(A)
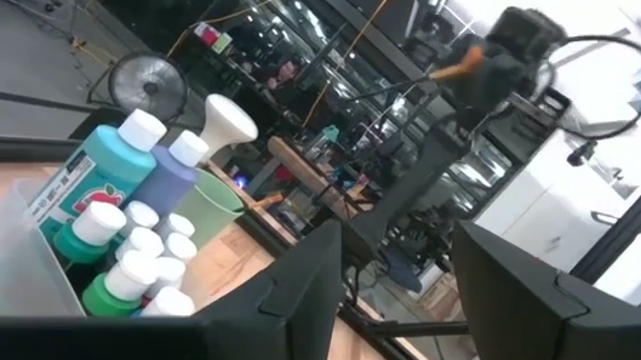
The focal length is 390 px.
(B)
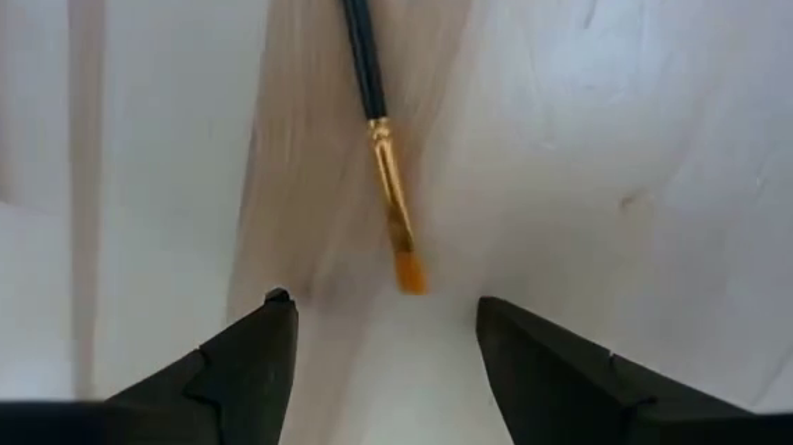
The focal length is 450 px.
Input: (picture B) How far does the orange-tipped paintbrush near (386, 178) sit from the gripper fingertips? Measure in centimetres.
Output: My estimate: 3 cm.
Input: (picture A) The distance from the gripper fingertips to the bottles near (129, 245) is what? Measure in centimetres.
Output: Around 26 cm to the bottles near (129, 245).
